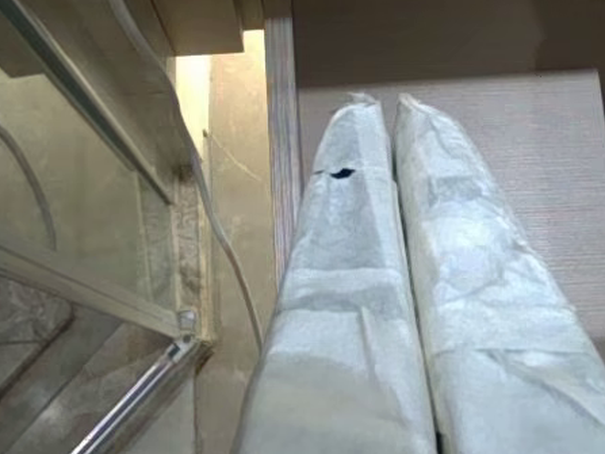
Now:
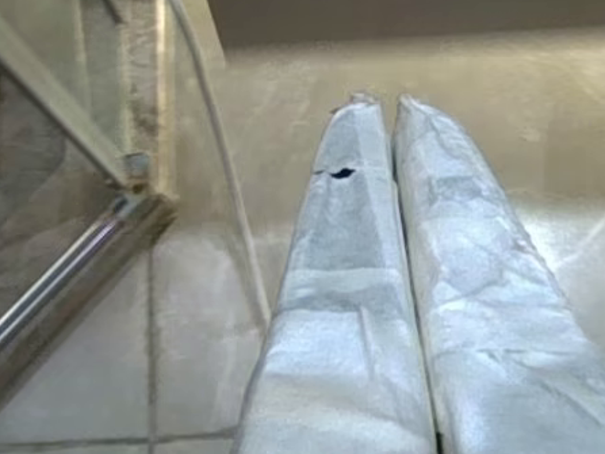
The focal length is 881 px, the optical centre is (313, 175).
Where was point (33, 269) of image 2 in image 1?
[107, 397]
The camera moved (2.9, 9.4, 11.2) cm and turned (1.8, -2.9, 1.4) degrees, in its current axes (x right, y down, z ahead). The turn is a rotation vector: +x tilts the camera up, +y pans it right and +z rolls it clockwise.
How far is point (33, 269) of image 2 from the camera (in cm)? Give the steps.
In image 1: (107, 397)
Lens distortion: small
With the camera's turn undone = (107, 397) rotated by (-1.8, 2.9, -1.4) degrees = (158, 429)
Disparity in y = 429 - 269 = 160 px
Pixels from centre = 429 - 175 = 254 px
Depth = (focal length * move down - pixels from centre * move ahead) / disparity = (881 * 9.4 - 254 * 11.2) / 160 = (8281.4 - 2844.8) / 160 = 5436.6 / 160 = 34.0 cm
